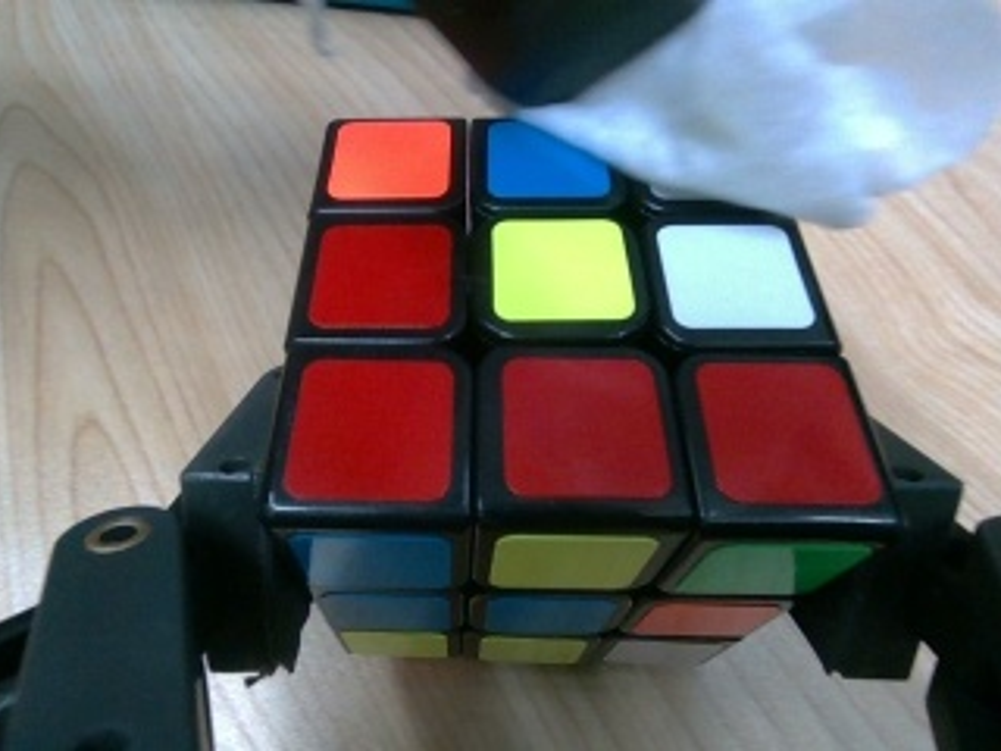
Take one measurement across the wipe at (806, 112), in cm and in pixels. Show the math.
Actual span ~ 4.6 cm
Endpoints: (517, 112), (996, 112)
Span in the image = 996 - 517 = 479 px
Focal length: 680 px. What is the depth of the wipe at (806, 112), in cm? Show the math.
Distance = focal length * actual span / span in the image = 680 * 4.6 / 479 = 6.5 cm
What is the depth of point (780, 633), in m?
0.117
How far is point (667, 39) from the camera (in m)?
0.071
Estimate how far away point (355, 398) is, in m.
0.058
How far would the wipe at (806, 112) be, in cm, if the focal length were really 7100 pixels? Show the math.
Distance = focal length * actual span / span in the image = 7100 * 4.6 / 479 = 68.2 cm
